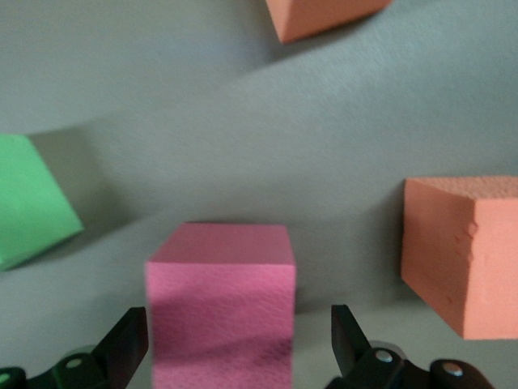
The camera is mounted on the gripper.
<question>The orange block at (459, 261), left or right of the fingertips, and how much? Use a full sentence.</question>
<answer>For the fingers to line up with the orange block at (459, 261), the hand should shift 9.5 cm right.</answer>
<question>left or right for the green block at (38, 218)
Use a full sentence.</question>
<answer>To reach the green block at (38, 218), the hand has to go left.</answer>
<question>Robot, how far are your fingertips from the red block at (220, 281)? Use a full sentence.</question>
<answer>From the end effector fingertips to the red block at (220, 281) it is 5.1 cm.</answer>
